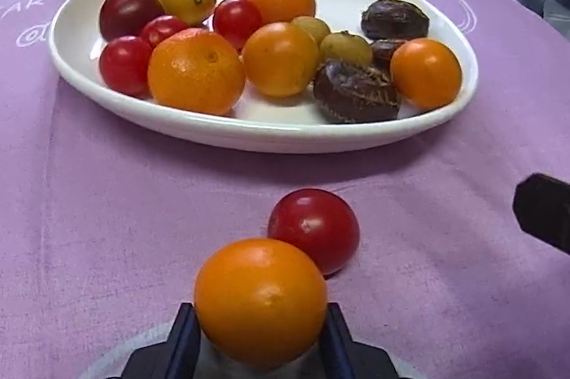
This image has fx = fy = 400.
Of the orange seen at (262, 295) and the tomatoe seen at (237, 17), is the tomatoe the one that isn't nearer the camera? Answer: yes
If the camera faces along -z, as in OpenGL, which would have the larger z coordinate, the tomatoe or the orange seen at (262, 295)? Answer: the orange
